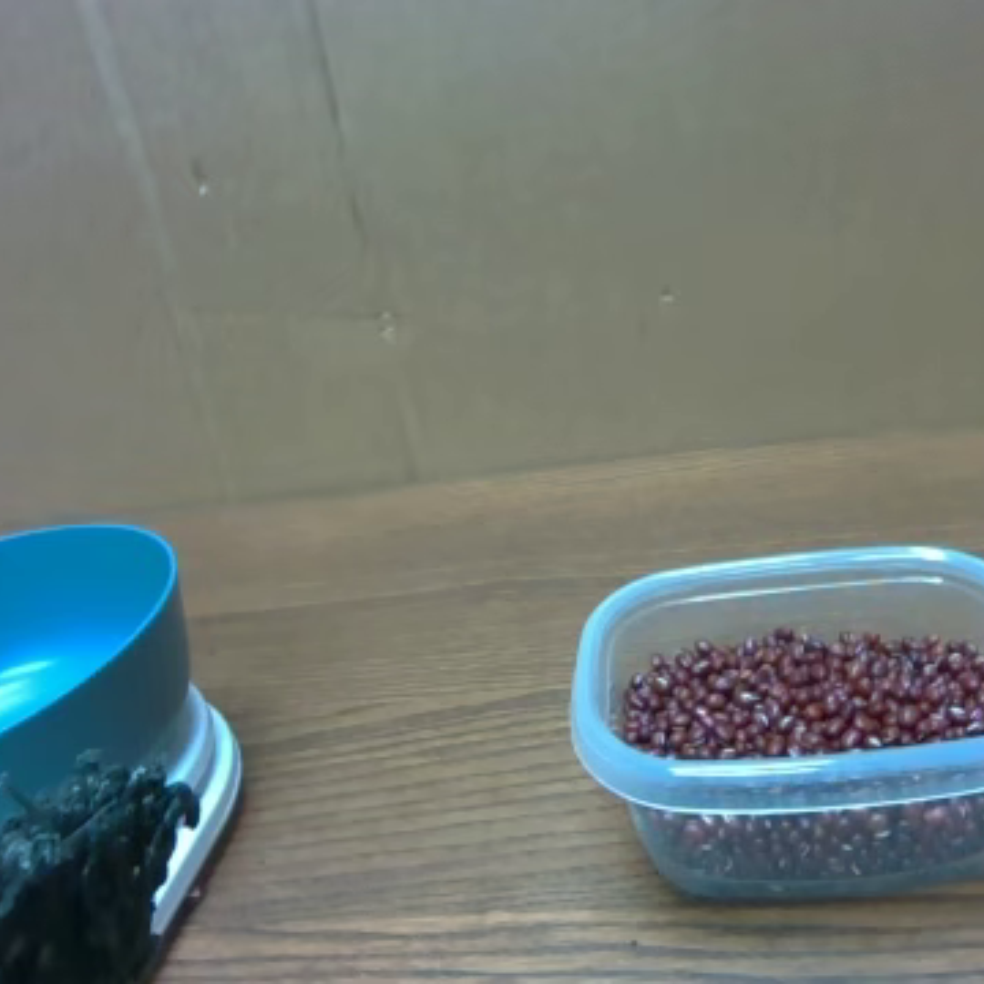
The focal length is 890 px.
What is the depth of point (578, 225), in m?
0.570
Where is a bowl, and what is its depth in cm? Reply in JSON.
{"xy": [884, 821], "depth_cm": 25.4}
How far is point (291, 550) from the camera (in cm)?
56.8
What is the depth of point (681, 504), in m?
0.555
